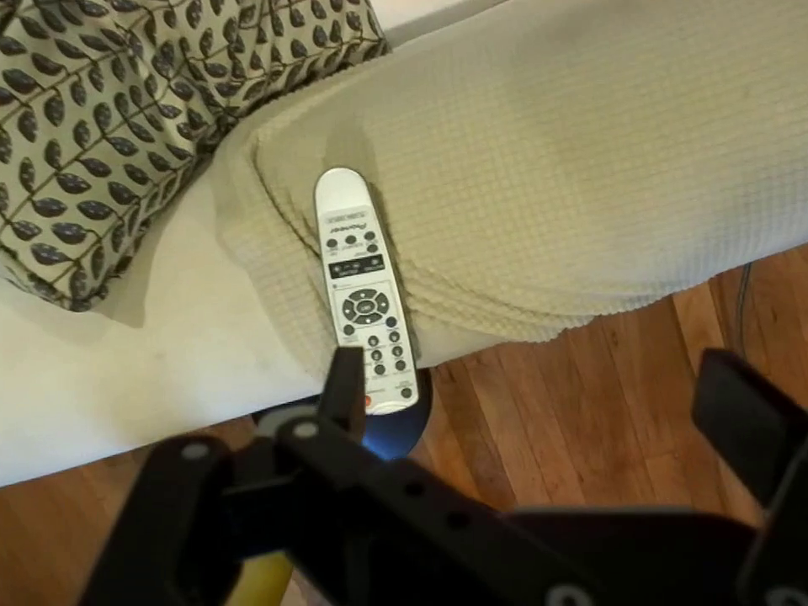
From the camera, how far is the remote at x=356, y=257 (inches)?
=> 15.2 in
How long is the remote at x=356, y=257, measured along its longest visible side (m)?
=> 0.166 m
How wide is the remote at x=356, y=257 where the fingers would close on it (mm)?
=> 45 mm
